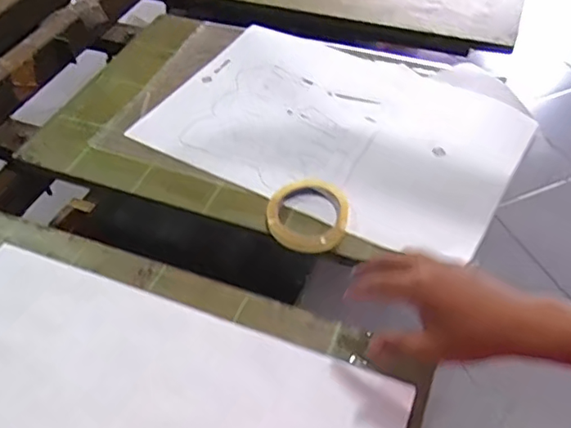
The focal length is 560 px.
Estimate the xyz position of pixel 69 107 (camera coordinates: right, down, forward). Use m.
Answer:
(-0.307, -0.152, 0.801)

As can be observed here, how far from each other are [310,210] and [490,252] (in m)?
1.133

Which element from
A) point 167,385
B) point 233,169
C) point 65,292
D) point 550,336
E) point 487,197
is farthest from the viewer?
point 233,169

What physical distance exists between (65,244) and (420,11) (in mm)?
695

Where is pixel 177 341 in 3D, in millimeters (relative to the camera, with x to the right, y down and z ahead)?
(-105, 125, 551)

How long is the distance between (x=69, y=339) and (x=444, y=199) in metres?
0.436

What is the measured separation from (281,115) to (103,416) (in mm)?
442

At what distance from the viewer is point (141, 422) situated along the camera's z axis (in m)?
0.501

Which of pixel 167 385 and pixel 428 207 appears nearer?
pixel 167 385

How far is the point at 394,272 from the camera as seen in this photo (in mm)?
456

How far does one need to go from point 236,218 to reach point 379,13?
20.71 inches

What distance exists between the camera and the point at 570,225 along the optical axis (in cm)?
188.1

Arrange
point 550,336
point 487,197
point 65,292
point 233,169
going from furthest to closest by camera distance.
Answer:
point 233,169 > point 487,197 > point 65,292 > point 550,336

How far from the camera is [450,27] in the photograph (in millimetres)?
932

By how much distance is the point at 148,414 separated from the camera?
1.659ft

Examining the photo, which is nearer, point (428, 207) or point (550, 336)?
point (550, 336)

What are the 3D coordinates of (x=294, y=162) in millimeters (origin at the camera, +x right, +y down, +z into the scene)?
(11, -66, 710)

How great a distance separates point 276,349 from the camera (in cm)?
54.7

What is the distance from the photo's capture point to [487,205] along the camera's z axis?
64.9cm

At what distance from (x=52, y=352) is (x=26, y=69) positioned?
47.7 cm

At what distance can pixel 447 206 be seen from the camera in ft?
2.144

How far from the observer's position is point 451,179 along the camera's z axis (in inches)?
26.43

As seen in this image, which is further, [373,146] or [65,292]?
[373,146]
